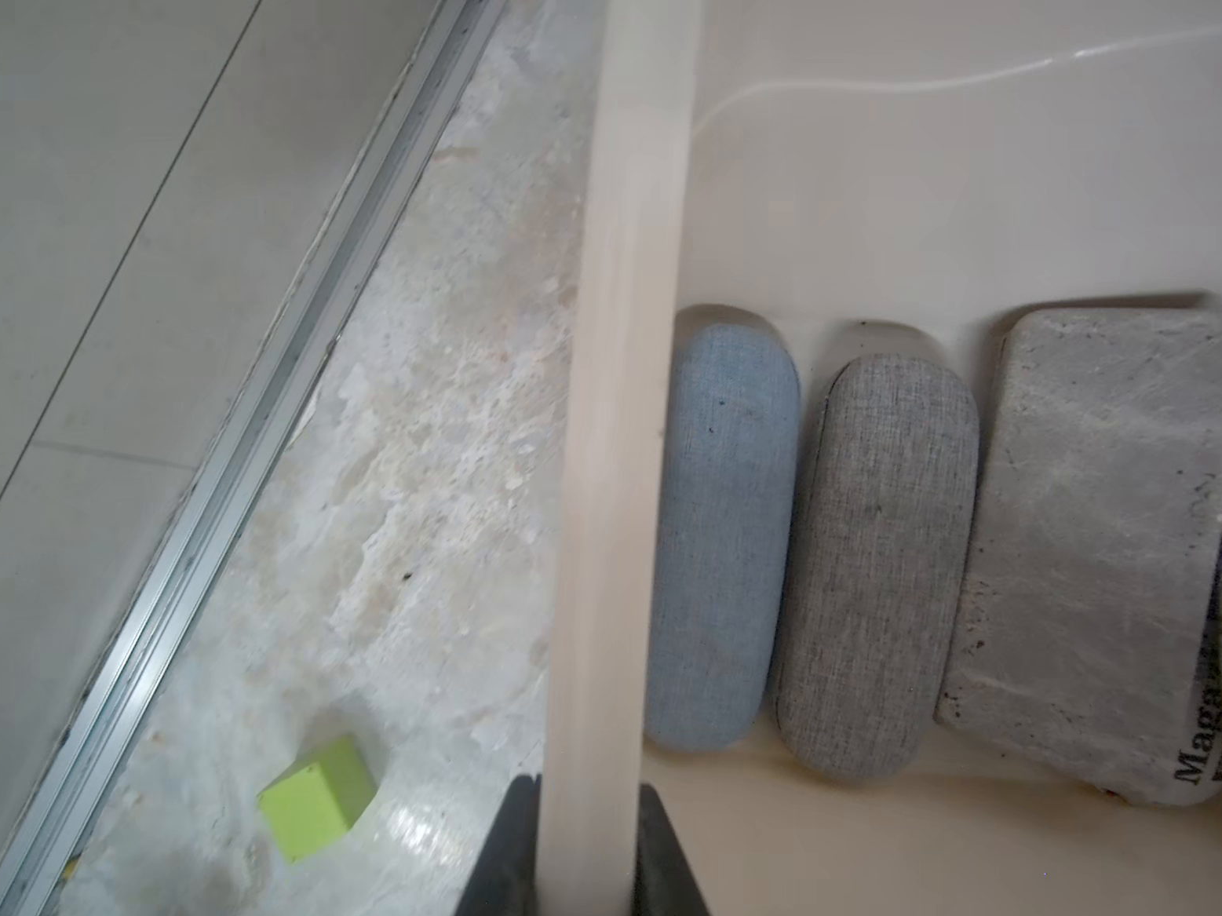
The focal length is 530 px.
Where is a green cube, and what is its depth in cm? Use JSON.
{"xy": [315, 800], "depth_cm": 21.5}
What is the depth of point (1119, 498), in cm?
16.2
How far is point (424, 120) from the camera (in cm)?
26.2
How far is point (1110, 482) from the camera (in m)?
0.162
